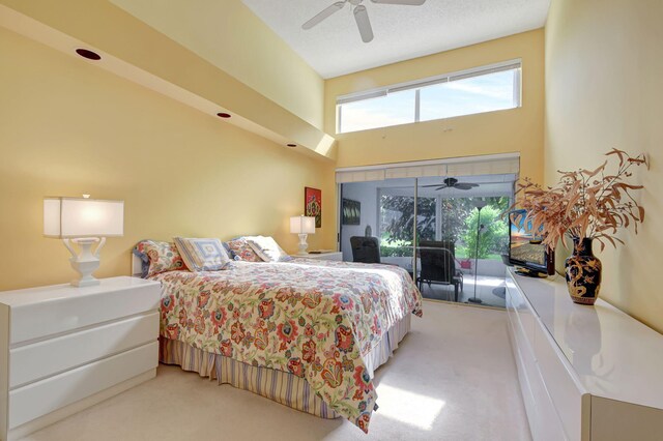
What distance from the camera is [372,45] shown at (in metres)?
4.42

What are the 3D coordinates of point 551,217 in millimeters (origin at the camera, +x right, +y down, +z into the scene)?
(1338, -16, 1841)

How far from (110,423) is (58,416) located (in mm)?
308

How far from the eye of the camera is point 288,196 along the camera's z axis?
4.77m

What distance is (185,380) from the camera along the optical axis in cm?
220

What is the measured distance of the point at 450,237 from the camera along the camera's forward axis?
464 centimetres

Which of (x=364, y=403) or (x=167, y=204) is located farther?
(x=167, y=204)

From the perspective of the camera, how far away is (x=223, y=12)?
11.4ft

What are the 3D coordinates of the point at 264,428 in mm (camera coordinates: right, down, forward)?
(-372, 1157, 1688)

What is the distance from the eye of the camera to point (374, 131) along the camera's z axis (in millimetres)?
5098

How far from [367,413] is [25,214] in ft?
8.42

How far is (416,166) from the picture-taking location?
16.0ft

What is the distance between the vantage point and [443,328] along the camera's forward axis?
3408 mm

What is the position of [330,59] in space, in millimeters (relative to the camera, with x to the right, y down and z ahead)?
(-8, -2586, 4863)

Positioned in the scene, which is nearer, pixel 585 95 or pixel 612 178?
pixel 612 178

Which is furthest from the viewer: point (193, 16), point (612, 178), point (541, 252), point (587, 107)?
point (193, 16)

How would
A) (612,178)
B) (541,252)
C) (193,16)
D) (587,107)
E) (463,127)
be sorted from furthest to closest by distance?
(463,127) > (193,16) > (541,252) > (587,107) > (612,178)

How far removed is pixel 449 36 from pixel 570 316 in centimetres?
417

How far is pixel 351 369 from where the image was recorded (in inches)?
65.3

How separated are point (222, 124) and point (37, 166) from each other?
1.83 meters

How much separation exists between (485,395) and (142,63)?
3574 mm

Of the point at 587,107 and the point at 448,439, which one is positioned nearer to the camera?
the point at 448,439

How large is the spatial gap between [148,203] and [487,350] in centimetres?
344
